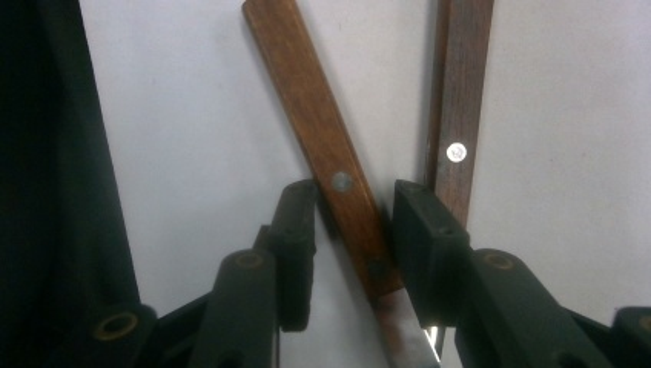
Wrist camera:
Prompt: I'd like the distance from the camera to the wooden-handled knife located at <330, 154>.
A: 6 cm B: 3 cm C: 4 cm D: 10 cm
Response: D

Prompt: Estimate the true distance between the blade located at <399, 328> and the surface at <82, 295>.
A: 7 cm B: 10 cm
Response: B

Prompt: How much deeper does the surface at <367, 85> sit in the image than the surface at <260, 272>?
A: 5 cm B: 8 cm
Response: A

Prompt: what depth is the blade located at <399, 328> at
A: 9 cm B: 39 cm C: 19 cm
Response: A

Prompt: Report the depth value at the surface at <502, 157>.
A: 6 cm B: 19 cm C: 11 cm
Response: C

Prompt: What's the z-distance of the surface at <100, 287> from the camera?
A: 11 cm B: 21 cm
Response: A

